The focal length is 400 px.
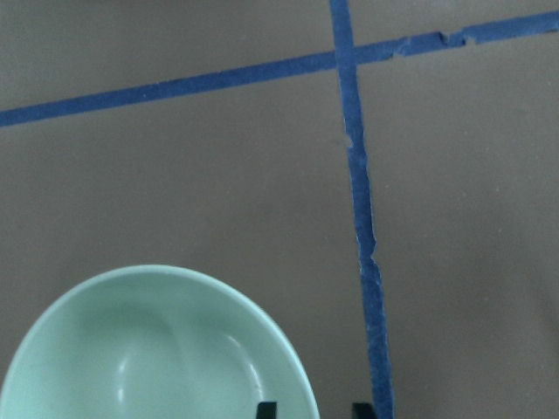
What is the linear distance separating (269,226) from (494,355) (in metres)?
0.12

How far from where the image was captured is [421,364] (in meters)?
0.19

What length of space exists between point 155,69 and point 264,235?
11.5 centimetres

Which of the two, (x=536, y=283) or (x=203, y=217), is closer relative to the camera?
(x=536, y=283)

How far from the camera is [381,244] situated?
0.20 meters

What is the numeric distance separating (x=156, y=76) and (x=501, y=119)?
0.601 feet

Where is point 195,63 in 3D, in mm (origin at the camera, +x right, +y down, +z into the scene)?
(-48, -81, 226)

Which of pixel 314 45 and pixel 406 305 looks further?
pixel 314 45

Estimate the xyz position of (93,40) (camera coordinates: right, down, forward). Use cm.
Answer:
(-11.1, -10.0, 24.1)

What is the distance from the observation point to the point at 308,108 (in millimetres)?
211

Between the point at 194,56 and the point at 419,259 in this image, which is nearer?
the point at 419,259

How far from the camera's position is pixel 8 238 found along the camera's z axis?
24.0 centimetres

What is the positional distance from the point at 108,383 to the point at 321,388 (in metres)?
0.11

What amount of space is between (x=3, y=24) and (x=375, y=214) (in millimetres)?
259

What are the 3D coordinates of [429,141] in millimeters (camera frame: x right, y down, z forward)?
(73, -33, 198)

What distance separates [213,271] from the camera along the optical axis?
0.700 feet

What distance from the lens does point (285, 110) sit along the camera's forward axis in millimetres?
214

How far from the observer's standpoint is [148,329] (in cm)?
20.6

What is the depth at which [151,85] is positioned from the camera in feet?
0.76

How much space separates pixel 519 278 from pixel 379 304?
64 mm

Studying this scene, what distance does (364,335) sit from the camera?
0.20 meters
